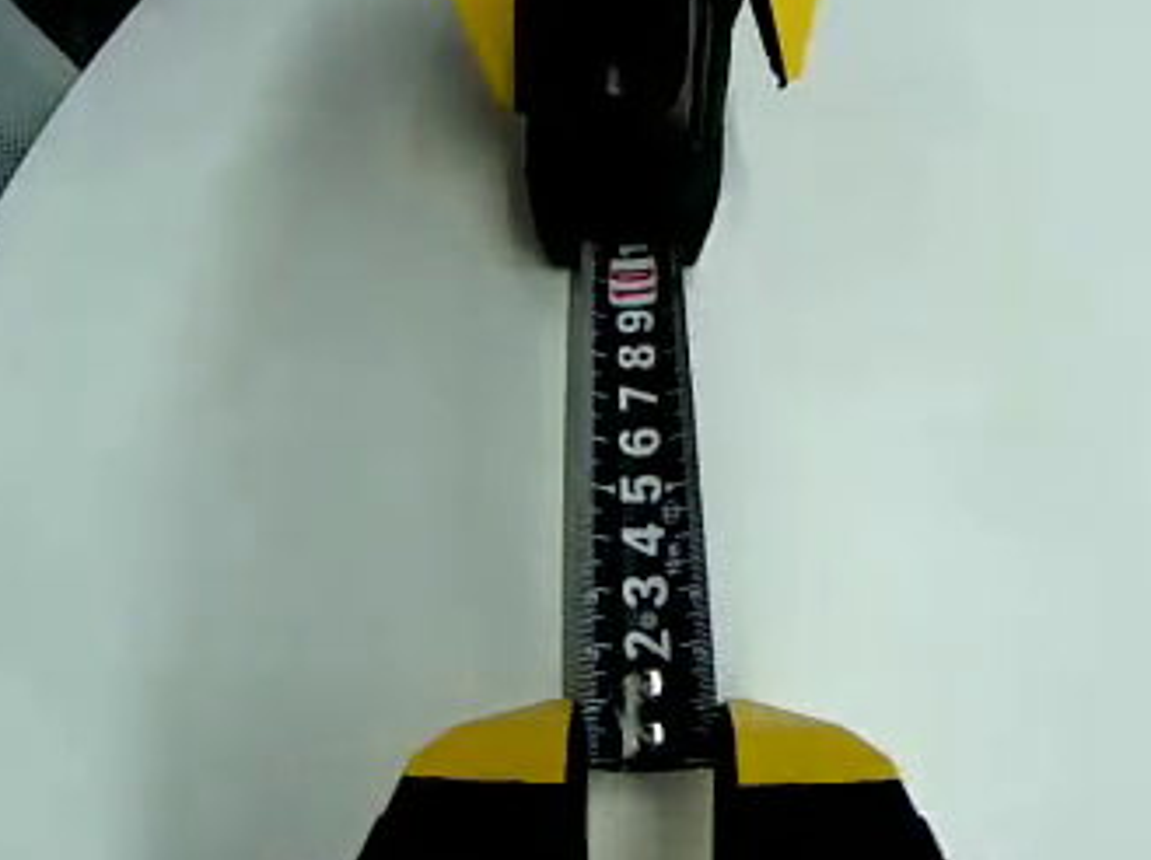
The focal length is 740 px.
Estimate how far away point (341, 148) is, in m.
0.21
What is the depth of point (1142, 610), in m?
0.14
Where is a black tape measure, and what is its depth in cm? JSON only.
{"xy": [641, 651], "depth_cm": 12.0}
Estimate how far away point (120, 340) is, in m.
0.17
